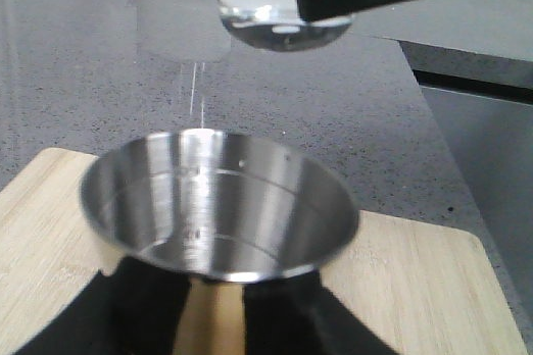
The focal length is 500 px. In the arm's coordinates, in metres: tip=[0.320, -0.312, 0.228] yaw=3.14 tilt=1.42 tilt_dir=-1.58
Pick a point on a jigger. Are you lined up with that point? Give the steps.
Jigger: pixel (220, 205)
Spot straight below the gripper: (205, 283)
Error right in the image ≈ 0.002 m
Error up in the image ≈ 0.004 m
Image right, in the arm's axes = (cos(yaw), sin(yaw)) = (cos(3.14), sin(3.14)) = (-1.000, 0.002)
Image up, in the arm's axes = (-sin(yaw), cos(yaw)) = (-0.002, -1.000)
Move = error right × image right + error up × image up = 0.002 × (-1.000, 0.002) + 0.004 × (-0.002, -1.000) = (-0.002, -0.004) m
New position = tip + move = (0.320, -0.312) + (-0.002, -0.004) = (0.318, -0.316) m
Length of the move = √((-0.002)² + (-0.004)²) = 0.004 m
Lined up (within 0.02 m)? 0.004 < 0.02, so yes
